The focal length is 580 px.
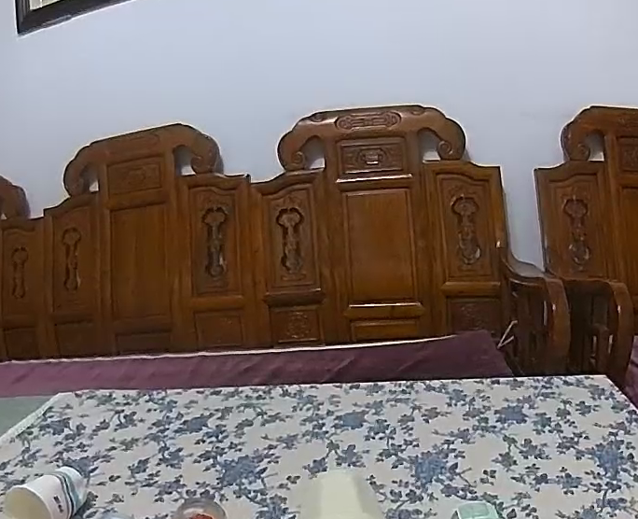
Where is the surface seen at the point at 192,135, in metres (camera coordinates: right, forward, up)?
(-0.367, 1.672, 0.380)

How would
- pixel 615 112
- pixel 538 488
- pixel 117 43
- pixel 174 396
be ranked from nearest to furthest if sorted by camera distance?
1. pixel 538 488
2. pixel 174 396
3. pixel 615 112
4. pixel 117 43

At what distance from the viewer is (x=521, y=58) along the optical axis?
1.534 meters

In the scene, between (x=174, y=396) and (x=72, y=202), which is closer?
(x=174, y=396)

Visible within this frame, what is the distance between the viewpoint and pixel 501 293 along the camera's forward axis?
1510 mm

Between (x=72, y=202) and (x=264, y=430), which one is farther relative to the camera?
(x=72, y=202)

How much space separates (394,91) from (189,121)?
606mm

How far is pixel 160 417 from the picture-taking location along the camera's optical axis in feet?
2.767

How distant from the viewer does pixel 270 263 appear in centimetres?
162.0

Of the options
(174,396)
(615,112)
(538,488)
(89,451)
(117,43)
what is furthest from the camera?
(117,43)

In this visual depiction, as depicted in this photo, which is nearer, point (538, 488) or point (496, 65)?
point (538, 488)

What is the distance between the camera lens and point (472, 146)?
1.586 meters

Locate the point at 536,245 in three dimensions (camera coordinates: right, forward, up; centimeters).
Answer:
(62.6, 158.5, 6.0)

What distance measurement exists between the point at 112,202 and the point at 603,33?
158.3 centimetres

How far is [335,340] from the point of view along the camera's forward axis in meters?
1.565

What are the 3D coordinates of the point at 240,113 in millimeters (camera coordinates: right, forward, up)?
(-225, 1667, 441)

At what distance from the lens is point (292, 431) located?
76.0cm

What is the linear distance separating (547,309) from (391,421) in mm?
413

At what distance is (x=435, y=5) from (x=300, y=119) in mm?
529

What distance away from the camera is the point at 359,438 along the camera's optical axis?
0.723 meters

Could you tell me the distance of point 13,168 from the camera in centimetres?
178.9

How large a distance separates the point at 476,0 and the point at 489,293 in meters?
0.860

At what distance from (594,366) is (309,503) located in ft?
2.614
